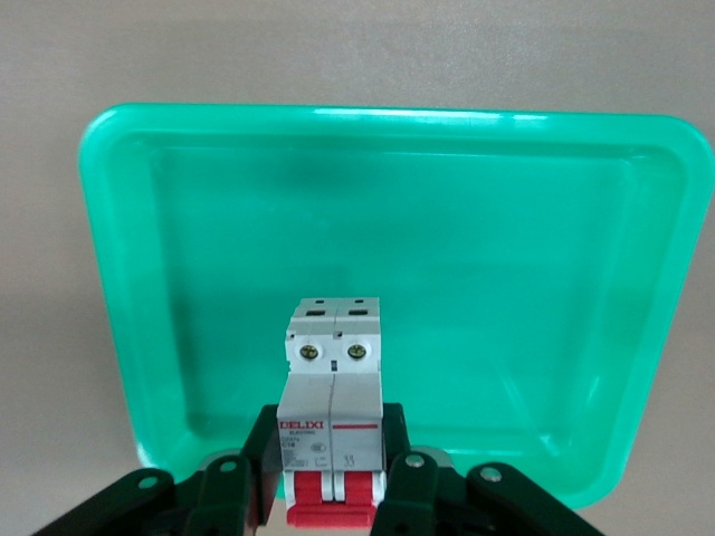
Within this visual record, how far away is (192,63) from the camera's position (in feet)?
0.768

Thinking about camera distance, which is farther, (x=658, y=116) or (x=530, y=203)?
(x=530, y=203)

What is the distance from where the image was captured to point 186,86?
23.8 centimetres

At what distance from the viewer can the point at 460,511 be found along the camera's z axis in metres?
0.104

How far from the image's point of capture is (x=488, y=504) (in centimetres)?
10.1

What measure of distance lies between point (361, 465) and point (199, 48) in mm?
222

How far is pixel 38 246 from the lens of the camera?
0.277m

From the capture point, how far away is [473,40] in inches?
8.83

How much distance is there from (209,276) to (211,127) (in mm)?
99

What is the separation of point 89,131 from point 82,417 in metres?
0.224

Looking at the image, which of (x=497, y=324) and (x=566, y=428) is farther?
(x=566, y=428)

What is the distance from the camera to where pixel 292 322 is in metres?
0.174

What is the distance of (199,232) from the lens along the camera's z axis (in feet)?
0.878

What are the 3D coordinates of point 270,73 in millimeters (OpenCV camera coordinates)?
(-49, -107, 234)

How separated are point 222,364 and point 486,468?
231 mm

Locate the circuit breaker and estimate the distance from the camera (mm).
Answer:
[333,379], 161 mm

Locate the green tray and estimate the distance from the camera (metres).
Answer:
(503, 279), 0.270 metres

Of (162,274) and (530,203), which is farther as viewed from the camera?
(162,274)

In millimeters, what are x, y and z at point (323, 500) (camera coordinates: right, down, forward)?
(-13, 81, 151)
